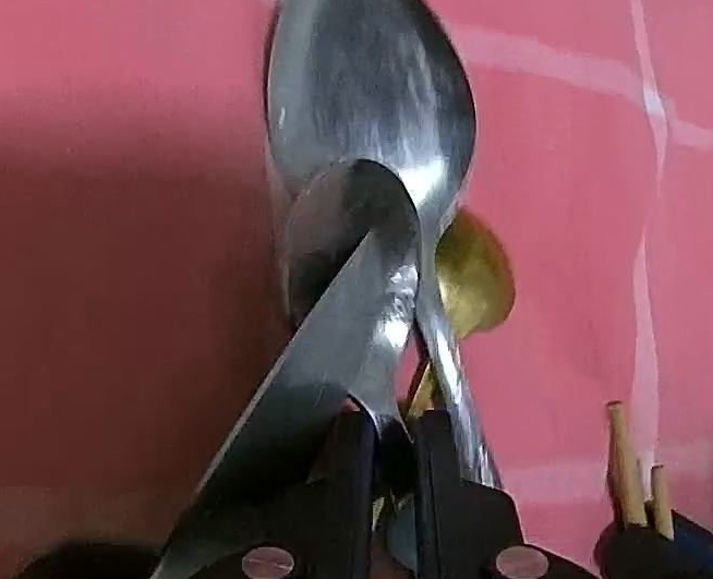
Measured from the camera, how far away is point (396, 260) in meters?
0.111

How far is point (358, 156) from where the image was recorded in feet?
0.380

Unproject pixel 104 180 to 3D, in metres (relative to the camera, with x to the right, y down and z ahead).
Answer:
(-0.040, -0.017, 0.100)

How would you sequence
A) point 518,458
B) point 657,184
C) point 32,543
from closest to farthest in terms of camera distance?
point 32,543
point 518,458
point 657,184

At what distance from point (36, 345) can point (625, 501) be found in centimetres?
13.1

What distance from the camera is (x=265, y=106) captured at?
0.378ft

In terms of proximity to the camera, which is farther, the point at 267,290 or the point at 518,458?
the point at 518,458

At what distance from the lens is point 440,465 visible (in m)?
0.099

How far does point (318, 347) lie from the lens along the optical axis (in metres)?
0.104

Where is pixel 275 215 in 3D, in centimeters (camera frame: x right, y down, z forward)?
(-1.4, -1.3, 11.4)

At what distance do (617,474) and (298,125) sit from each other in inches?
4.23

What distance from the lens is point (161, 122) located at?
0.104 meters

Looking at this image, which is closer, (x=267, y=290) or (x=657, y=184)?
(x=267, y=290)

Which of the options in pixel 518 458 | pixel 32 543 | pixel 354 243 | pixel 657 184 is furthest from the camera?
pixel 657 184

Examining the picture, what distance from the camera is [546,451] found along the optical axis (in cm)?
13.8

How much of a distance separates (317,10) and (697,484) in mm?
156

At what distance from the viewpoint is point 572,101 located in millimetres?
155

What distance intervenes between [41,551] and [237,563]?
3.6cm

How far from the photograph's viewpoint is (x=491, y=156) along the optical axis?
0.461 feet

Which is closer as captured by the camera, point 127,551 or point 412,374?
point 127,551

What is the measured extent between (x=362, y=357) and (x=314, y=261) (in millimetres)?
18

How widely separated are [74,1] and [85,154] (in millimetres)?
26

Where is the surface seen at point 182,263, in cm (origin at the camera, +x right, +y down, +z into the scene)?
(-2.8, -0.4, 10.5)
